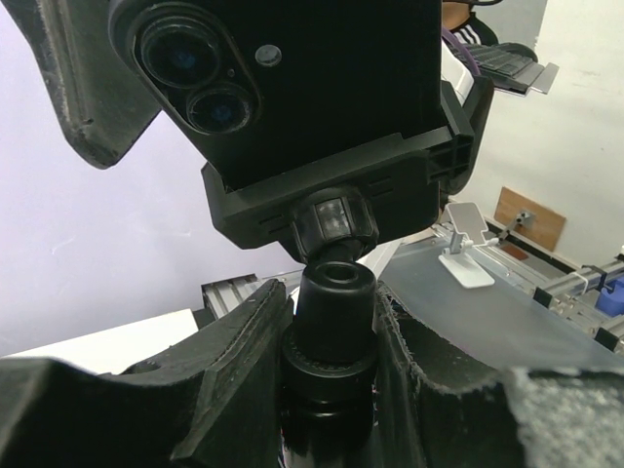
**Question:** For this image, determine the depth of the point at 154,336. Answer in a sentence.
**Answer:** The point at 154,336 has a depth from the camera of 62.3 centimetres.

**Question:** For this image, determine the depth of the point at 50,328. Answer in a sentence.
**Answer:** The point at 50,328 has a depth from the camera of 64.2 centimetres.

**Question:** For this image, determine the depth of the point at 208,218. Answer in a sentence.
**Answer:** The point at 208,218 has a depth from the camera of 68.6 centimetres.

**Question:** For this image, determine the depth of the point at 160,72. Answer in a sentence.
**Answer:** The point at 160,72 has a depth from the camera of 9.4 centimetres.

